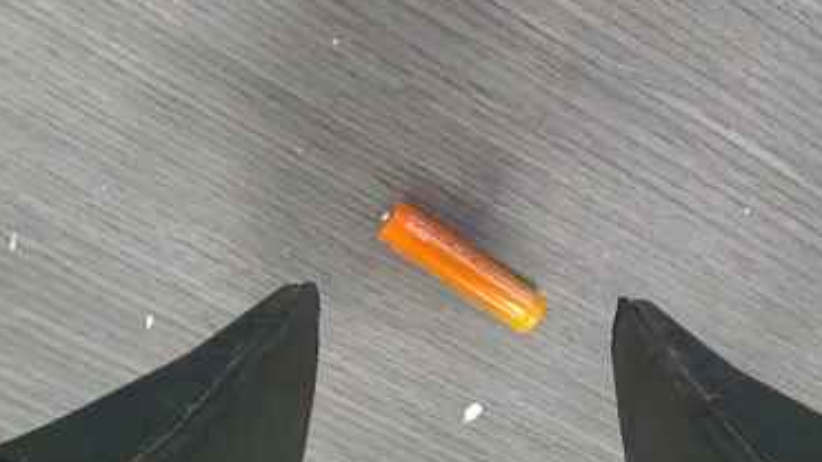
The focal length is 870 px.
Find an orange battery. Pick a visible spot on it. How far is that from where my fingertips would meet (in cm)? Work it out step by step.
Where the fingertips would meet: pixel (462, 308), depth: about 14.9 cm
Orange battery: pixel (438, 249), depth: about 19.7 cm
Forward = object depth - fingertip depth = 19.7 - 14.9 = 4.8 cm
Right of the fingertips: about -0.6 cm
Down from the fingertips: about -0.8 cm
Total distance = sqrt(forward^2 + right^2 + down^2) = sqrt(4.8^2 + (-0.6)^2 + (-0.8)^2) = 4.9 cm
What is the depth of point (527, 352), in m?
0.215
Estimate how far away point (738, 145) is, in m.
0.209
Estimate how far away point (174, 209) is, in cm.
19.7
